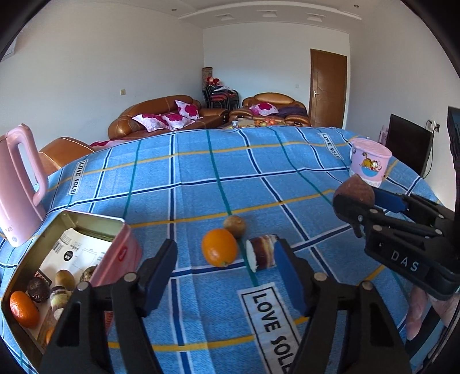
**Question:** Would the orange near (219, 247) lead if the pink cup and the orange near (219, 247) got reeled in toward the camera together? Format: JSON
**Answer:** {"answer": "yes"}

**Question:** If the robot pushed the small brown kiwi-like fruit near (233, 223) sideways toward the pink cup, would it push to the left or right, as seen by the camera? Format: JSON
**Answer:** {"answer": "right"}

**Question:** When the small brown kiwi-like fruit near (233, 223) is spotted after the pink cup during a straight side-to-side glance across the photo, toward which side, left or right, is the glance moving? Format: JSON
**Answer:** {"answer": "left"}

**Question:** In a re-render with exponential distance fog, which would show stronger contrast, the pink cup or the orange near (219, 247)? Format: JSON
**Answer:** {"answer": "the orange"}

